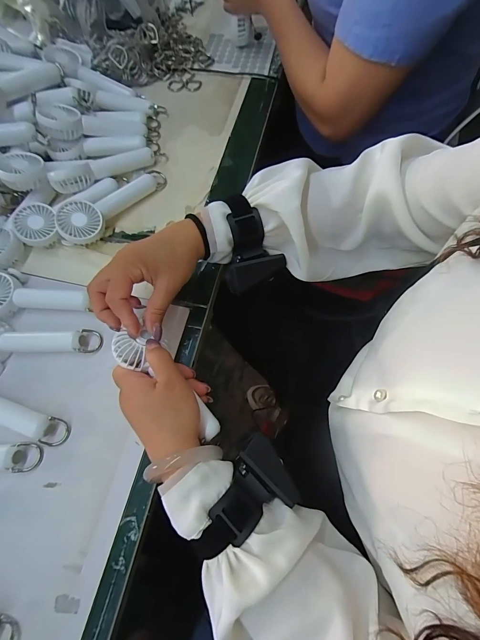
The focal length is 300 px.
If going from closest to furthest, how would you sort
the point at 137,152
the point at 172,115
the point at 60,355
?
the point at 60,355
the point at 137,152
the point at 172,115

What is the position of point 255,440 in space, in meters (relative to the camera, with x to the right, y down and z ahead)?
(0.014, 0.112, 0.278)

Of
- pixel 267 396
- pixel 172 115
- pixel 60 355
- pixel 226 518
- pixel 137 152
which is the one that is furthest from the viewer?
pixel 267 396

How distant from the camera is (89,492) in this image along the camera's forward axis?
0.309 metres

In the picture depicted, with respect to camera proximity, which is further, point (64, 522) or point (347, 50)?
point (347, 50)

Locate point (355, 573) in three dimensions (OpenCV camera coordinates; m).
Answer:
(0.096, 0.213, 0.250)

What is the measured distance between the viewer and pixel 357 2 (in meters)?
0.335

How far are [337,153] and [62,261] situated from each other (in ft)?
1.671

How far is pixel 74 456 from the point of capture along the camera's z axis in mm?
322

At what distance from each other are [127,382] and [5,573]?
218 mm

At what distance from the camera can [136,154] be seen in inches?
17.74

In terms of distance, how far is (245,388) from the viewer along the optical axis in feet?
3.406

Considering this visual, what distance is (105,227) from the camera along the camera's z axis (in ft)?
1.394

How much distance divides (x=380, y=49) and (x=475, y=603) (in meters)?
0.485

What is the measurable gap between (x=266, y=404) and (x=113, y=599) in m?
0.551

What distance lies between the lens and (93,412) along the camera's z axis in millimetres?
337

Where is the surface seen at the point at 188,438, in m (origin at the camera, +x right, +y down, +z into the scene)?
(-0.044, 0.103, 0.259)

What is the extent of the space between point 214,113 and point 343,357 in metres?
0.454

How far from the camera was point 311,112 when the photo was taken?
448mm

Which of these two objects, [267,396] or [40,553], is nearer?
[40,553]

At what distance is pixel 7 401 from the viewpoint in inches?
13.02

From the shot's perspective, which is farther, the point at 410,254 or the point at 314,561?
the point at 410,254

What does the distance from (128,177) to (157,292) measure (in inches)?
10.25
